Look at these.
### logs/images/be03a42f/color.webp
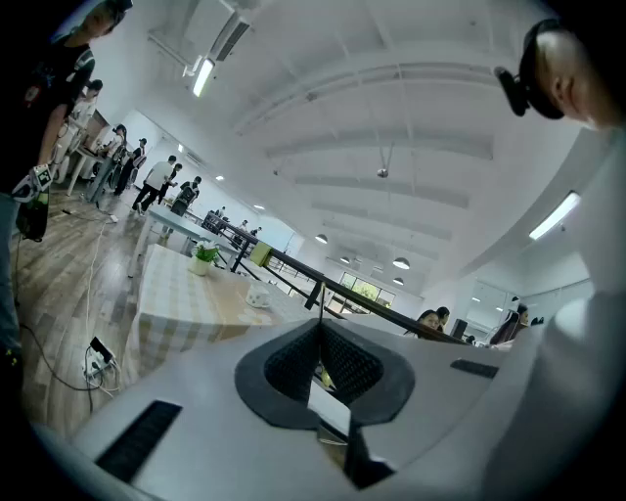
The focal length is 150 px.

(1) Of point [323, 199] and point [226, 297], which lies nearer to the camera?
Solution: point [226, 297]
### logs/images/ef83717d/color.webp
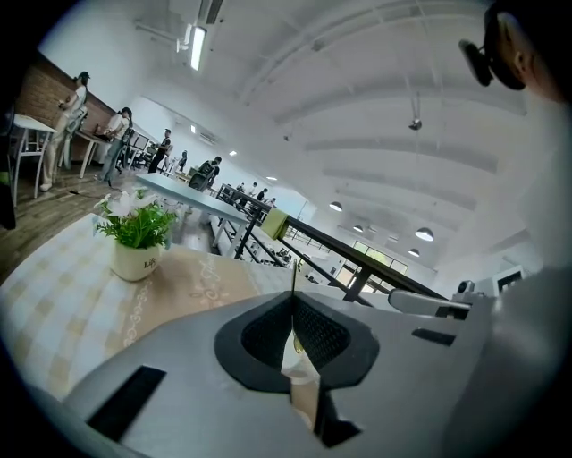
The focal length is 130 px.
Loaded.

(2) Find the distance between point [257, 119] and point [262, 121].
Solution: roughly 0.15 metres
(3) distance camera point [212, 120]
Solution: roughly 2.87 metres
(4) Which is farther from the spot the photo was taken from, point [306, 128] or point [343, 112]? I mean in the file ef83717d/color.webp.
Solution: point [306, 128]
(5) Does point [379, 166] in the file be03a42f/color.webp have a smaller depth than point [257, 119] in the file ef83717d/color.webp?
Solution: yes
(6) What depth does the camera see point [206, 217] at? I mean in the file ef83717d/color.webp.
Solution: roughly 2.81 metres
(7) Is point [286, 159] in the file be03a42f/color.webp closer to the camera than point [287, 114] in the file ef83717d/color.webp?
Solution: no
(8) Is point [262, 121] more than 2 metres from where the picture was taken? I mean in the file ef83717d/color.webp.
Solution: yes
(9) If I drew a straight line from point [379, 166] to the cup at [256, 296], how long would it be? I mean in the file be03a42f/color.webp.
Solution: roughly 3.60 metres
